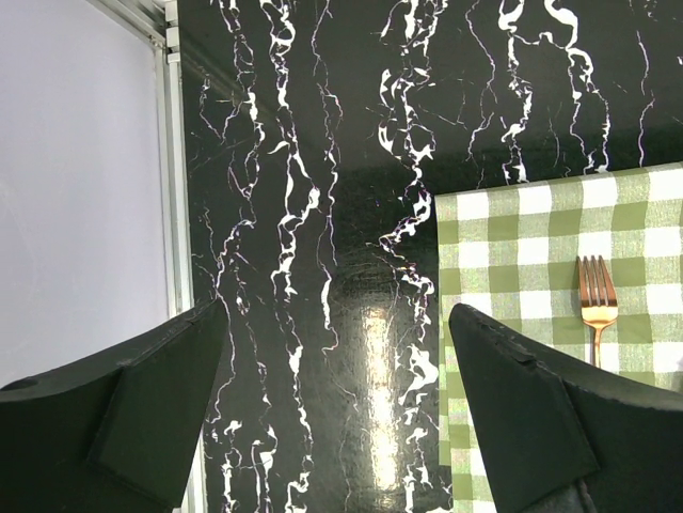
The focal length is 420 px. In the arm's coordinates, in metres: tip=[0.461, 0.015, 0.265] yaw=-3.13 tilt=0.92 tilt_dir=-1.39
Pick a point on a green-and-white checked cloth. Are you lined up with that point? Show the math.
Green-and-white checked cloth: pixel (510, 241)
Where the gripper would land if lowered vertically: (398, 290)
Error right in the image ≈ 0.099 m
Error up in the image ≈ 0.045 m
Image right, in the arm's axes = (cos(yaw), sin(yaw)) = (cos(-3.13), sin(-3.13)) = (-1.000, -0.012)
Image up, in the arm's axes = (-sin(yaw), cos(yaw)) = (0.012, -1.000)
Move = error right * image right + error up * image up = 0.099 * (-1.000, -0.012) + 0.045 * (0.012, -1.000) = (-0.098, -0.046) m
Goal = tip + move = (0.461, 0.015) + (-0.098, -0.046) = (0.363, -0.031) m
Distance to move = sqrt((-0.098)^2 + (-0.046)^2) = 0.108 m
Lined up (within 0.02 m)? 0.108 >= 0.02, so no
